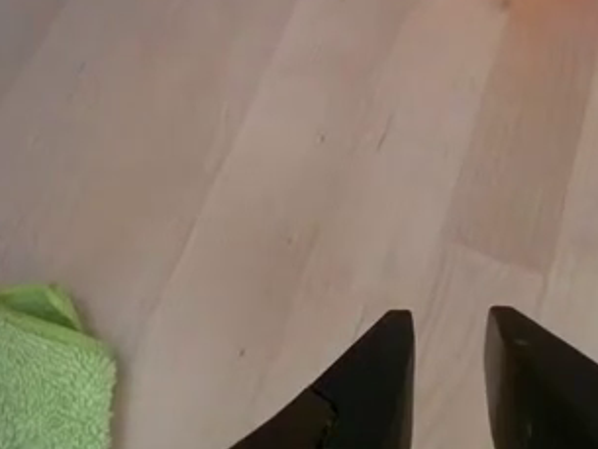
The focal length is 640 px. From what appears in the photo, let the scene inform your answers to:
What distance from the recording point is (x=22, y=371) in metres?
0.223

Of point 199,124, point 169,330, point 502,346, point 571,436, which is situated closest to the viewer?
point 571,436

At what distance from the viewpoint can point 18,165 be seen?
27.2 centimetres

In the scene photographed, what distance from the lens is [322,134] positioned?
0.275 m

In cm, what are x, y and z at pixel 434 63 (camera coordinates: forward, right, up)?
(28.7, 6.3, 7.4)

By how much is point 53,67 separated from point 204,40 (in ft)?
0.210

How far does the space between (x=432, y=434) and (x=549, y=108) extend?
0.506ft

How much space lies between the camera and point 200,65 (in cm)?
28.8

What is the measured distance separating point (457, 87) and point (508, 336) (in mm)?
214

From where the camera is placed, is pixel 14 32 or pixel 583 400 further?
pixel 14 32

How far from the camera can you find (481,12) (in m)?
0.297

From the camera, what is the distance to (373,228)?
25.9 centimetres

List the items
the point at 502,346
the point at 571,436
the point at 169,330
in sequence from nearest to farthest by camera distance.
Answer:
1. the point at 571,436
2. the point at 502,346
3. the point at 169,330

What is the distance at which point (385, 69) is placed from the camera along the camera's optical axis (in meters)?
0.286

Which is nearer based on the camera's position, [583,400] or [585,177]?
[583,400]

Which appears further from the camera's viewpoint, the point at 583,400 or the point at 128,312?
the point at 128,312

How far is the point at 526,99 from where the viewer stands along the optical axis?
280 millimetres

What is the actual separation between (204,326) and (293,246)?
0.150ft

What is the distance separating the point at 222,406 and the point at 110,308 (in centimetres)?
5.6

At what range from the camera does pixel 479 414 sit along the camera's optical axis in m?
0.232

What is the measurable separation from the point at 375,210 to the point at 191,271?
77mm

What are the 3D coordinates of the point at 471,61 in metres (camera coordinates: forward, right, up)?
(0.287, 0.080, 0.076)

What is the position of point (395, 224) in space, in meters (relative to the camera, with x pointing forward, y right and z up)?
(0.260, 0.040, 0.000)
